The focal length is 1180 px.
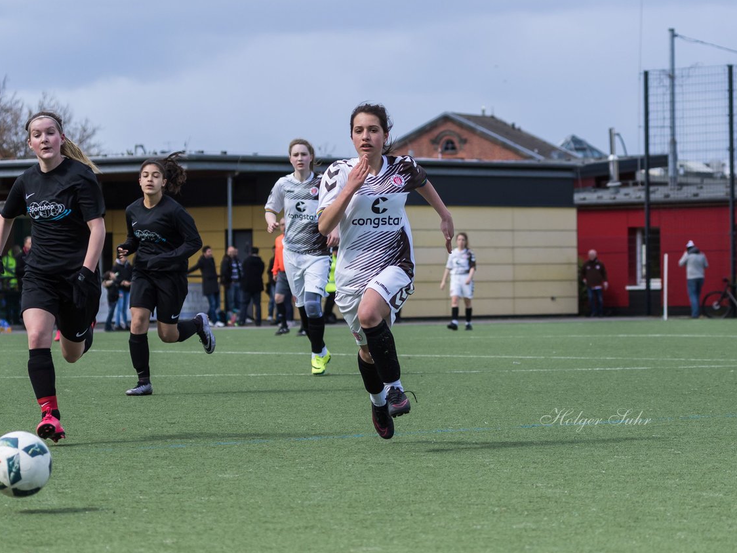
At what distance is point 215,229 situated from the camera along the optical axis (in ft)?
107

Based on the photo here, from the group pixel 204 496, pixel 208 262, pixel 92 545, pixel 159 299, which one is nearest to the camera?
pixel 92 545

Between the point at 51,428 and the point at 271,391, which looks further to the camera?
the point at 271,391

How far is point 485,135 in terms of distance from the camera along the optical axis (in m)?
70.2

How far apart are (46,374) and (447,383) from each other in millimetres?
4404

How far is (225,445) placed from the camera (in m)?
6.36

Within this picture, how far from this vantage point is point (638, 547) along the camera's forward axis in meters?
3.81

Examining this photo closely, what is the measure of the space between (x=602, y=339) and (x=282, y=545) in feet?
47.7

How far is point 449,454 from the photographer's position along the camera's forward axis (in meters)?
5.92

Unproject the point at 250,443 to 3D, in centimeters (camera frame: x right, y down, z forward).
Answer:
(-64, 90, 640)

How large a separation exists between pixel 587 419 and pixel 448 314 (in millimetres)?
25165

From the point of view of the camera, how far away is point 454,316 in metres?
22.7

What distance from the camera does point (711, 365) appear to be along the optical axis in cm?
1208

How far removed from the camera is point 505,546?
152 inches

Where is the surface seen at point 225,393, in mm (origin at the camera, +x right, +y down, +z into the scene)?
(-1139, 932, 9461)

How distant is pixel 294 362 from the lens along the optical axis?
42.9 ft

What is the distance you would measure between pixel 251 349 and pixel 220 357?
6.02ft

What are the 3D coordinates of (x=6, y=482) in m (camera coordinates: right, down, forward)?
(-1.39, 0.79, 4.55)

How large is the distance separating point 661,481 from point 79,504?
95.5 inches

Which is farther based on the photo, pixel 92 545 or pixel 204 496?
pixel 204 496

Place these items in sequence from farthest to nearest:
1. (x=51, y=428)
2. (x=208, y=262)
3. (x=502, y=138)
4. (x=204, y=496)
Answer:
(x=502, y=138) > (x=208, y=262) > (x=51, y=428) > (x=204, y=496)

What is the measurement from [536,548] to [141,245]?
626 cm

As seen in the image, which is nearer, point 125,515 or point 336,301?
point 125,515
